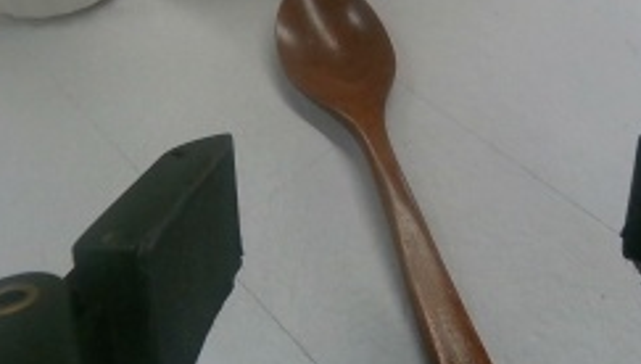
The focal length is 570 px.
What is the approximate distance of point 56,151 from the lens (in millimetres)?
201

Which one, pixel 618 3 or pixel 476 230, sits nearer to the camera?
pixel 476 230

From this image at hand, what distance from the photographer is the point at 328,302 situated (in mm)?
165

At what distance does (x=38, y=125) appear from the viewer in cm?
20.8

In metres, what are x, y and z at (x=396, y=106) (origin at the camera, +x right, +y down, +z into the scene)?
(0.028, -0.027, 0.205)

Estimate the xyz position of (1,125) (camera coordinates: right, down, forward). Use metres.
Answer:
(-0.109, -0.020, 0.208)

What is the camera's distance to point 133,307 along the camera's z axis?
7.2 centimetres

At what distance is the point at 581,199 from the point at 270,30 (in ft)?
0.44

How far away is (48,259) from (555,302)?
0.483 feet

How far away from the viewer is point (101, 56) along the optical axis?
226mm

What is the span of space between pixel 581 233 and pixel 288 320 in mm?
93

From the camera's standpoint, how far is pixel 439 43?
0.736 ft

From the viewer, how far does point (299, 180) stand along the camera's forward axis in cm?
18.9

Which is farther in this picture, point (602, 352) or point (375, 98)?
point (375, 98)

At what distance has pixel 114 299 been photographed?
7.2 cm

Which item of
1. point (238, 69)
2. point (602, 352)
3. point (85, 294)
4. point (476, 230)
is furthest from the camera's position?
point (238, 69)

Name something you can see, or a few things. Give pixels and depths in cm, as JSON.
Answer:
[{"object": "spoon", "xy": [383, 180], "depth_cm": 18.2}]

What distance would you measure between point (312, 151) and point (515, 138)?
7.1cm
